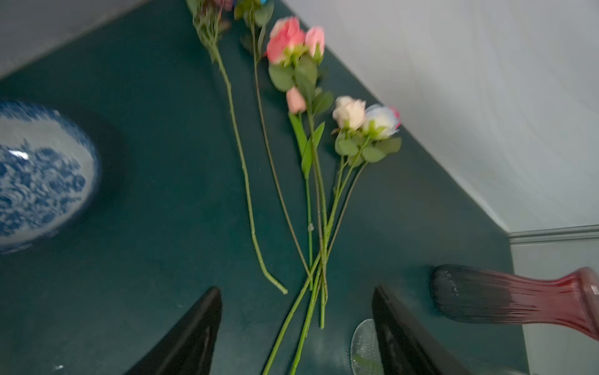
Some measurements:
The range from the camera to the spot at (x=285, y=329) is 276 mm.
A string stretched from the spot at (x=460, y=179) to the spot at (x=373, y=207) would measure 418 mm.
The spot at (x=460, y=179) lies at roughly 646 mm from the camera.
The camera sees the spot at (x=73, y=152) at a depth of 202 mm.
The distance between the lens and the spot at (x=194, y=240) is 256 mm.
Between the spot at (x=95, y=107) and the spot at (x=474, y=353), the greater distance from the camera belongs to the spot at (x=474, y=353).
